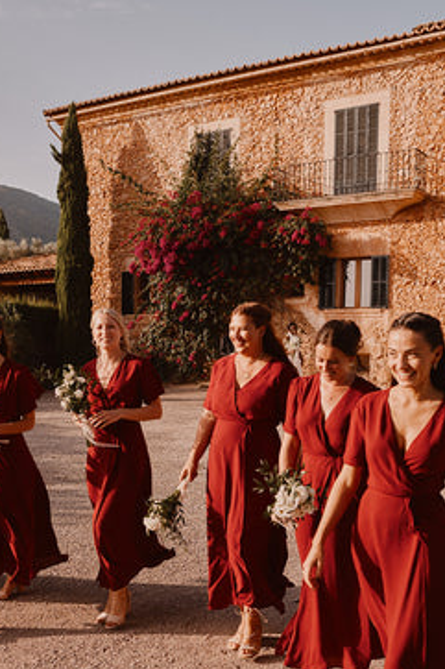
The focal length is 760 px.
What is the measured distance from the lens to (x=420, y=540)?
9.31ft

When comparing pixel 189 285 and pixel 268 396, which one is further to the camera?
pixel 189 285

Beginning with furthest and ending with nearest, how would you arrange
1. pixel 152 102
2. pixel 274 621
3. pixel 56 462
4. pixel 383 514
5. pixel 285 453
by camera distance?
pixel 152 102 > pixel 56 462 > pixel 274 621 > pixel 285 453 > pixel 383 514

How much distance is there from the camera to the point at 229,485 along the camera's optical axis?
4380mm

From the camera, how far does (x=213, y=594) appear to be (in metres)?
4.40

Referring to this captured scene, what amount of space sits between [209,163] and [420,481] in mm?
18947

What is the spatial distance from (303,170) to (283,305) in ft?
11.5

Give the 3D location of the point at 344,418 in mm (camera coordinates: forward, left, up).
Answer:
(3747, -589, -412)

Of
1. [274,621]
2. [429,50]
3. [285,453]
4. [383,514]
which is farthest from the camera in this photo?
[429,50]

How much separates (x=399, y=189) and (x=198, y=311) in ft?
19.0

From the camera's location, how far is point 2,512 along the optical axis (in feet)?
15.4

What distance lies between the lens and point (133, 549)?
4.67 m

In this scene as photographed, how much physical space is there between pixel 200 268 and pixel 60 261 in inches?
170

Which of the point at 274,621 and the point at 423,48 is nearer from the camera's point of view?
the point at 274,621

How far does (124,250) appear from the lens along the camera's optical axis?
2270 cm

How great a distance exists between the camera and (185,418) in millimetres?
14031

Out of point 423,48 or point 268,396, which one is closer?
point 268,396

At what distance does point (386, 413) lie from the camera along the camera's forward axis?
2939 millimetres

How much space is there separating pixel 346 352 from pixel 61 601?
266 cm

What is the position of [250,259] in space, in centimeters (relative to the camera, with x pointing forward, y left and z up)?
(1989, -69, 190)

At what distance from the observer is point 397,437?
292 cm

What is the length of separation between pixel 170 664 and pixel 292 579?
5.48ft

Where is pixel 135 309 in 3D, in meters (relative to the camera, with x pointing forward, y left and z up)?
(21.88, 2.50, 0.71)
